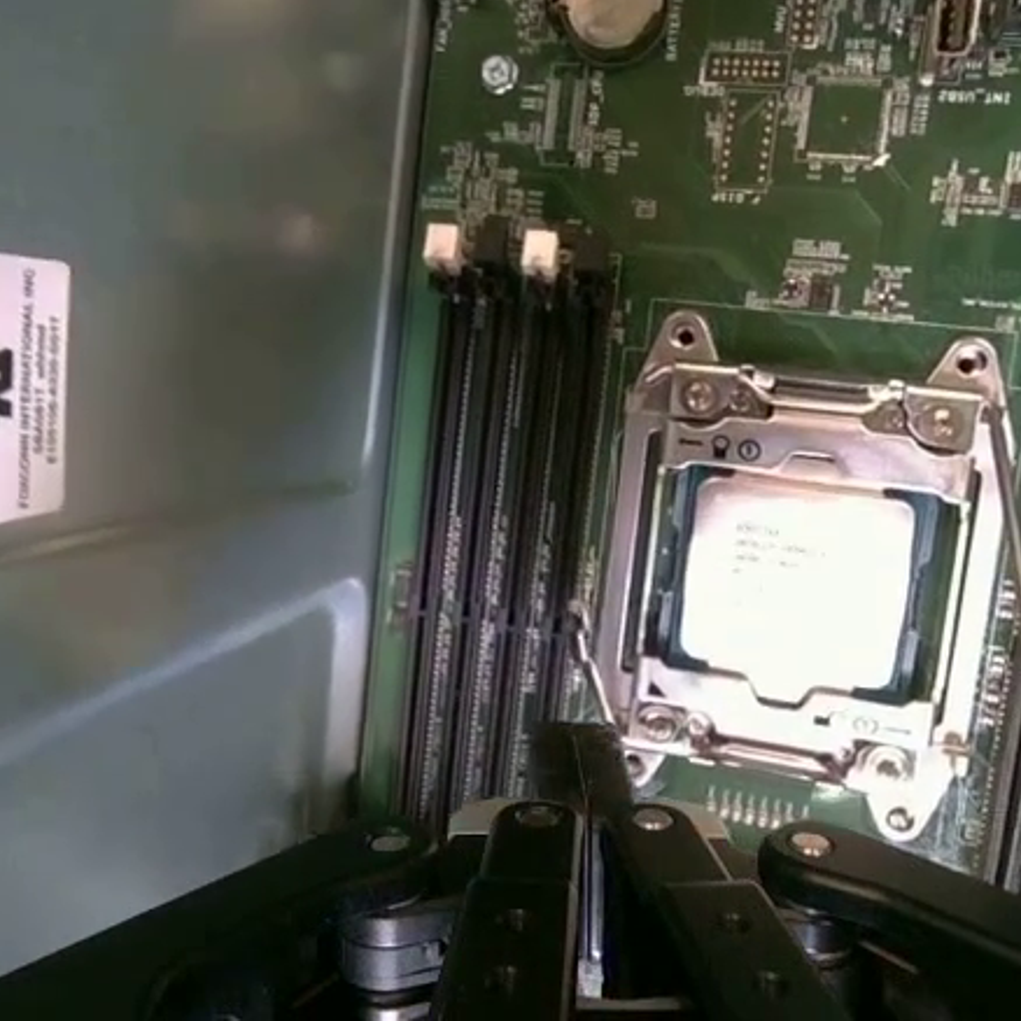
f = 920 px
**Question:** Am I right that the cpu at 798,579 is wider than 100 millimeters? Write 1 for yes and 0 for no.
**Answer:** 0

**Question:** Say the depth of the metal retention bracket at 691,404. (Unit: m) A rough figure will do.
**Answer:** 0.19 meters

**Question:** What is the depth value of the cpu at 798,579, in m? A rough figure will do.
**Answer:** 0.18 meters

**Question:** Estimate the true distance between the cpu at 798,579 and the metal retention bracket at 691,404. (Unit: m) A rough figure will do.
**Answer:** 0.04 meters

